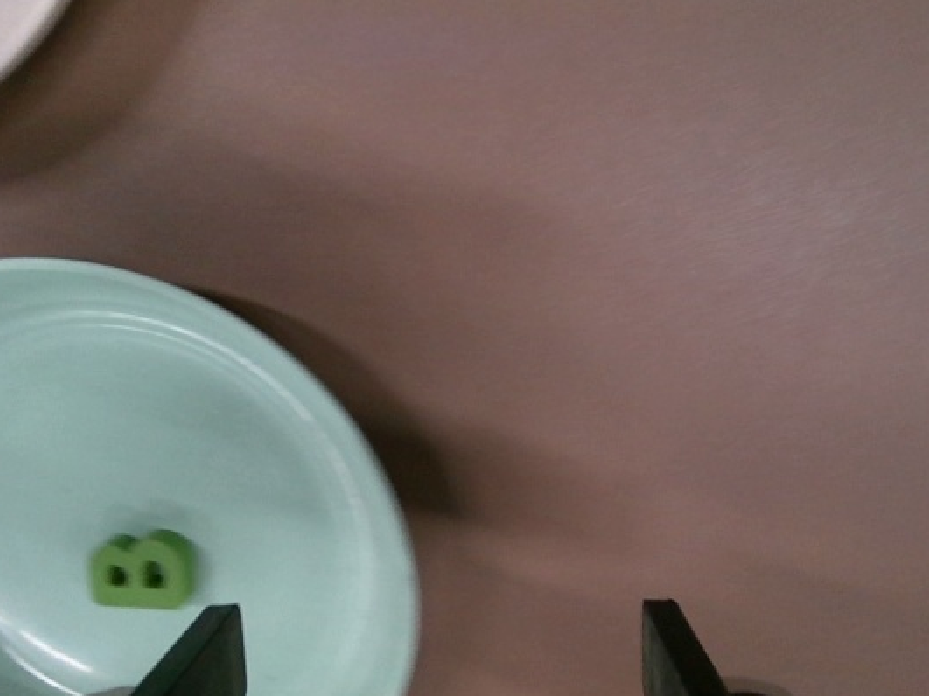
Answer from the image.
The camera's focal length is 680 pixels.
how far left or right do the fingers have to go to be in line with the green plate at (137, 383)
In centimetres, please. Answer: It's 9.6 centimetres left.
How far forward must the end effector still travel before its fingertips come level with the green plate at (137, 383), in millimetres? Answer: I'd say 50 millimetres.
